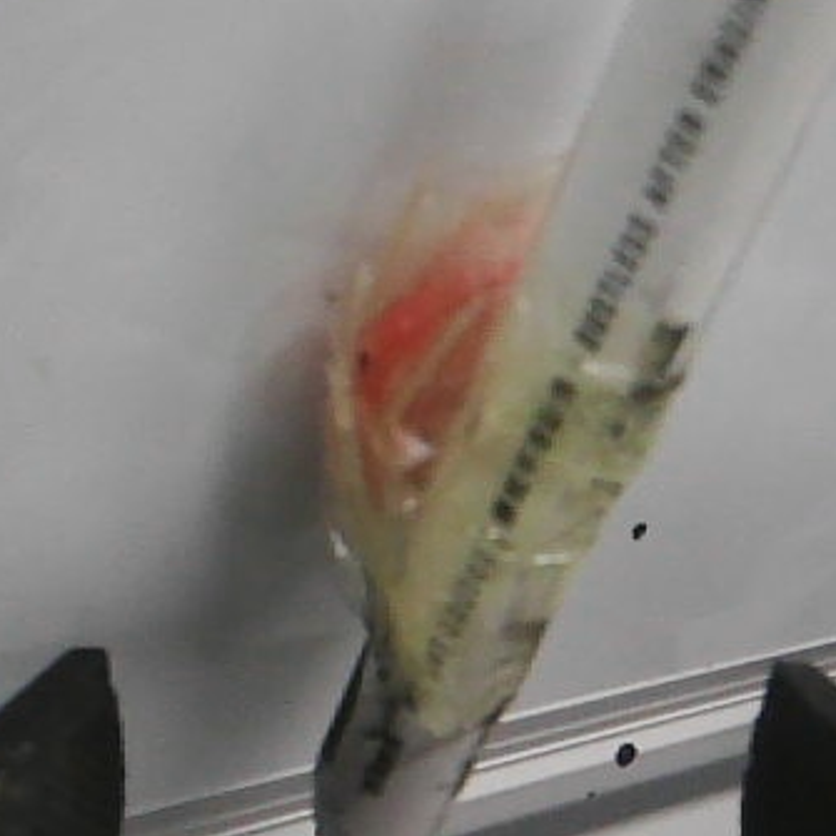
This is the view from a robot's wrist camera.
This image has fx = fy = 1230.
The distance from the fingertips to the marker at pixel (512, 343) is four centimetres.
